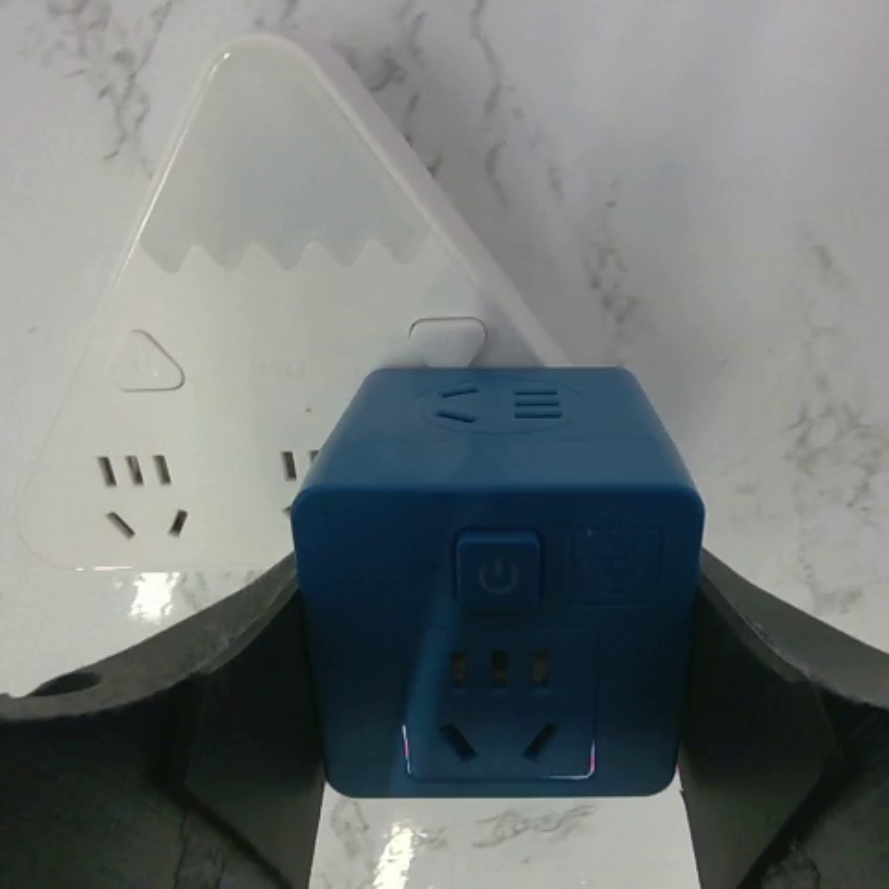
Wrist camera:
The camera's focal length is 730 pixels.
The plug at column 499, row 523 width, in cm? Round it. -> 6 centimetres
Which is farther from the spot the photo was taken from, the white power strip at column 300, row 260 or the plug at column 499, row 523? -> The white power strip
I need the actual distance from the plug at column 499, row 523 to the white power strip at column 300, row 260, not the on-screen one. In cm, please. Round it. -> 9 centimetres
